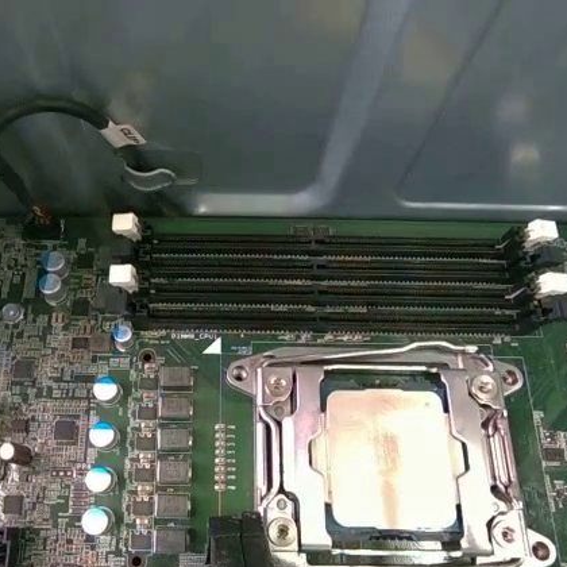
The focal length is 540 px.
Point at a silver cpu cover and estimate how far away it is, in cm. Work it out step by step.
Pixel: (388, 478)
Opposite edges: (255, 471), (513, 460)
Apparent size = √((513 - 255)² + (471 - 460)²) = 258 px
Actual size ≈ 8.3 cm
Distance = focal length × actual size / apparent size = 540 × 8.3 / 258 = 17.4 cm
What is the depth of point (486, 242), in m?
0.198
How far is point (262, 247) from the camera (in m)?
0.198
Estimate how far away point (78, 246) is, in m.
0.202
